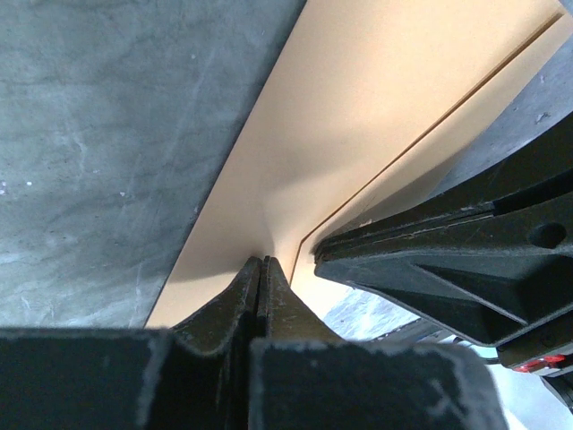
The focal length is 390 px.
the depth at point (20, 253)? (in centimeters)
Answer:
The camera is 9.5 cm from point (20, 253).
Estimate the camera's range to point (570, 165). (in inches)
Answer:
Point (570, 165) sits about 4.7 in away.
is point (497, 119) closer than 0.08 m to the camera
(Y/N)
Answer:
N
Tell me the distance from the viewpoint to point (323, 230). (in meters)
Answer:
The depth is 0.157 m.
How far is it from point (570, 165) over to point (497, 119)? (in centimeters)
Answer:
About 5.2 cm, straight-line.
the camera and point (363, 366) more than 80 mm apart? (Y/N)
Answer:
N
